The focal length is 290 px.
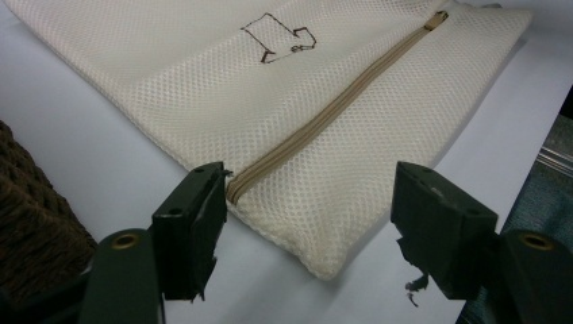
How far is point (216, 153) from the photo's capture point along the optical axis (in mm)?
181

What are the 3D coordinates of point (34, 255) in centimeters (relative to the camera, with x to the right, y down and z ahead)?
(-9.9, 3.7, 11.4)

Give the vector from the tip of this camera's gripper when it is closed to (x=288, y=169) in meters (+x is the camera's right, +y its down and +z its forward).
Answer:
(-0.008, -0.003, 0.064)

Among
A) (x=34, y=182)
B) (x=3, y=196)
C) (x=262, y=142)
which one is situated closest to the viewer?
(x=3, y=196)

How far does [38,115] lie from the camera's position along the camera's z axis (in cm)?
20.4

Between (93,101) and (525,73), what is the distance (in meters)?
0.350

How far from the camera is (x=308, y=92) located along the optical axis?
209 millimetres

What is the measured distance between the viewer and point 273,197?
166 millimetres

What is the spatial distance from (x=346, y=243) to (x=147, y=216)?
0.356ft

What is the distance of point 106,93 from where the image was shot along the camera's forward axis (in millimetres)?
217

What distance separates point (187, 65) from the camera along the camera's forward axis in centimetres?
23.2

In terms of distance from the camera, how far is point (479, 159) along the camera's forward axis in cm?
19.3

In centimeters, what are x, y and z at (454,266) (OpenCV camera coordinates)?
(4.0, 2.5, 6.9)

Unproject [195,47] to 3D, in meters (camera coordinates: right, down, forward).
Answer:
(-0.079, -0.098, 0.251)

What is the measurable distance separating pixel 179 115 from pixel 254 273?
12.1cm

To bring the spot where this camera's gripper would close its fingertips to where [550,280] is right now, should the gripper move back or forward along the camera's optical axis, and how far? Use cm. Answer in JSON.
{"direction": "back", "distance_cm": 6.1}

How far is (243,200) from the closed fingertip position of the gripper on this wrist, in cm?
5.9

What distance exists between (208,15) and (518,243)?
30.3 centimetres

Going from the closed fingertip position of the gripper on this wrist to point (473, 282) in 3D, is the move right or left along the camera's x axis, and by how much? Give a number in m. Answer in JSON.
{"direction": "right", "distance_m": 0.035}

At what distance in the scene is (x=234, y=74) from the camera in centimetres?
23.3

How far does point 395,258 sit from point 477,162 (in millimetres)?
95

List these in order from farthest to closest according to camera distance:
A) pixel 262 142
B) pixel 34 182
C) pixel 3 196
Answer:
pixel 262 142
pixel 34 182
pixel 3 196

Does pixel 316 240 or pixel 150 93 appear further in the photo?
pixel 150 93

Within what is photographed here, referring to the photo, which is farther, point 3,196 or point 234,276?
point 234,276

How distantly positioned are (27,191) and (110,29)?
0.203 metres

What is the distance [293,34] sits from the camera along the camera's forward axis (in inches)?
10.39
